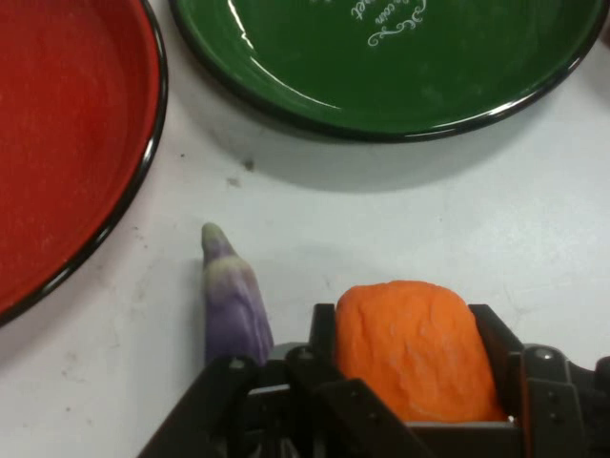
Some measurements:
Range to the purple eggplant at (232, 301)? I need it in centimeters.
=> About 21.5 centimeters
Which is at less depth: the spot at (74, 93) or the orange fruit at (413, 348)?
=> The orange fruit at (413, 348)
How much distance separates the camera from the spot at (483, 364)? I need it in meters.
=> About 0.150 meters
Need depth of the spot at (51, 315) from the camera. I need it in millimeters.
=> About 252 millimeters
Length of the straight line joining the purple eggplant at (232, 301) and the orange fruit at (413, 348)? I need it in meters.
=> About 0.086 meters
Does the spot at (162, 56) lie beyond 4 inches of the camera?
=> Yep
